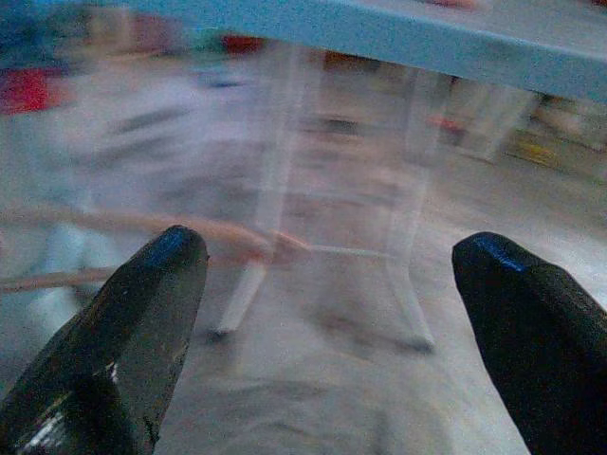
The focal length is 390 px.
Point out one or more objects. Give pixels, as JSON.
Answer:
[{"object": "hanger", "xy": [228, 232]}]

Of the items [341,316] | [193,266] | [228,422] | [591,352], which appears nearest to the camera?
[591,352]

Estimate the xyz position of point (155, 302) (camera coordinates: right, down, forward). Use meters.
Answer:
(-0.026, 0.014, 0.068)

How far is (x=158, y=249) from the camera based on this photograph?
0.270 feet

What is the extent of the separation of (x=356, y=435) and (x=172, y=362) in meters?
0.799

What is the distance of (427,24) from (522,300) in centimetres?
33.0

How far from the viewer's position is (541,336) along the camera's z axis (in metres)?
0.068

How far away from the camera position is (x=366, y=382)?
0.827m

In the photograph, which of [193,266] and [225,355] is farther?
[225,355]

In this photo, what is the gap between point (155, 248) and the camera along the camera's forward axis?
83 mm

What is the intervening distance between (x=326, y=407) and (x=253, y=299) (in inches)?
11.55

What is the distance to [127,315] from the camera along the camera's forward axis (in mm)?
63

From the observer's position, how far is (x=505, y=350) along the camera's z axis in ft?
0.256

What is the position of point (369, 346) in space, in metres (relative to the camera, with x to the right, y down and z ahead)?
(0.151, 0.281, 0.884)

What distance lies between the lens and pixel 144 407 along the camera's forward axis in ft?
0.215

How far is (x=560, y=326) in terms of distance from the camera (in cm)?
6.4

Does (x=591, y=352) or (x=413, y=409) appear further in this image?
(x=413, y=409)

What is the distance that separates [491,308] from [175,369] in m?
0.069
